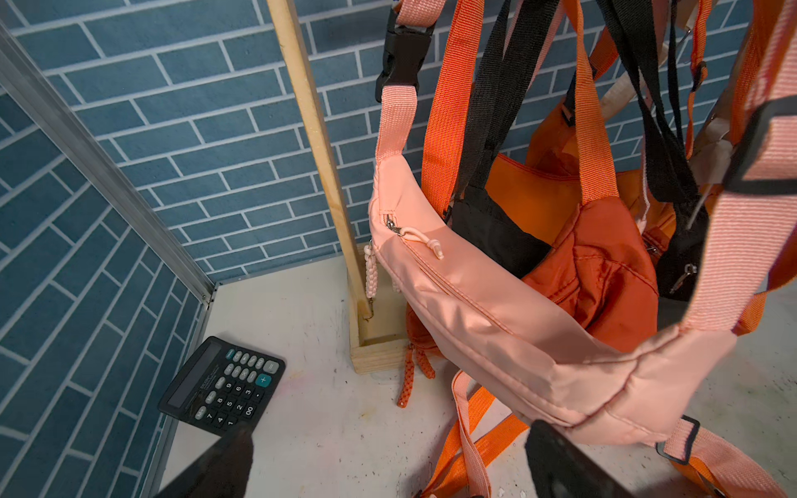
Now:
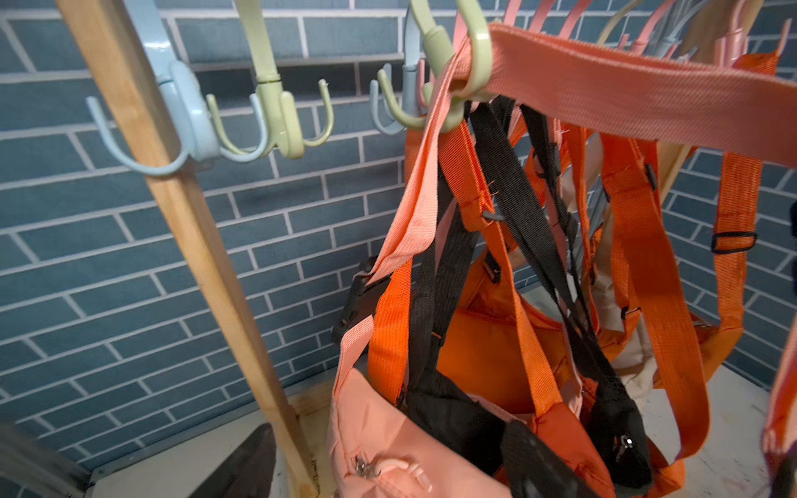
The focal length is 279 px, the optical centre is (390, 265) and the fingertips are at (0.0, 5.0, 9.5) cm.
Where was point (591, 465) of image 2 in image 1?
[636, 262]
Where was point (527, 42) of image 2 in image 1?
out of view
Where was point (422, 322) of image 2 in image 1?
[476, 127]
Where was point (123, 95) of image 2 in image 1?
out of view
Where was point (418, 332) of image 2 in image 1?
[472, 138]
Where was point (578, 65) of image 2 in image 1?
out of view
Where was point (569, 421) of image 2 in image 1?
[621, 214]
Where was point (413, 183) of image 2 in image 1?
out of view
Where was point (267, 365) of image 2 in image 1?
[339, 185]
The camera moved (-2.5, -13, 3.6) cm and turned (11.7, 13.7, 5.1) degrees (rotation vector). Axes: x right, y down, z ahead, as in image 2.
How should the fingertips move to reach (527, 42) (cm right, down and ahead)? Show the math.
In image 1: out of view, so can't triangulate
Depth ~ 12.3 cm
Right of the camera ~ 6.1 cm
Down from the camera ~ -9.3 cm
From the fingertips = (right, down, depth) - fingertips = (6.1, -9.3, 12.3) - (0.0, 5.0, 9.5) = (6.1, -14.3, 2.8) cm
Between the fingers? no
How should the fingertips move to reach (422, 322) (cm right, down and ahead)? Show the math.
In image 1: (476, 127)
Lens distortion: small, but non-square pixels can throw off triangulation
Depth ~ 28.3 cm
Right of the camera ~ 3.3 cm
Down from the camera ~ 5.3 cm
From the fingertips = (right, down, depth) - fingertips = (3.3, 5.3, 28.3) - (0.0, 5.0, 9.5) = (3.3, 0.3, 18.8) cm
Between the fingers? no
